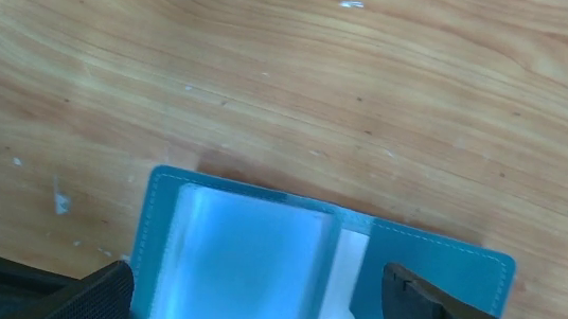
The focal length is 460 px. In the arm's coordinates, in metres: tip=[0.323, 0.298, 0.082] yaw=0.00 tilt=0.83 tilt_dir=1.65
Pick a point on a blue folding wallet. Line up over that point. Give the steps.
Blue folding wallet: at (261, 260)
Where the gripper would land: (266, 260)
Error right in the picture ≈ -0.002 m
Error up in the picture ≈ 0.000 m
Picture right, in the arm's axes = (cos(yaw), sin(yaw)) = (cos(0.00), sin(0.00)) = (1.000, 0.000)
Picture up, in the arm's axes = (-sin(yaw), cos(yaw)) = (0.000, 1.000)
Move = error right * picture right + error up * picture up = -0.002 * (1.000, 0.000) + 0.000 * (0.000, 1.000) = (-0.002, 0.000) m
New position = tip + move = (0.323, 0.298) + (-0.002, 0.000) = (0.321, 0.298) m
Distance to move = sqrt((-0.002)^2 + 0.000^2) = 0.002 m
Lined up already (within 0.02 m)? 0.002 < 0.02, so yes
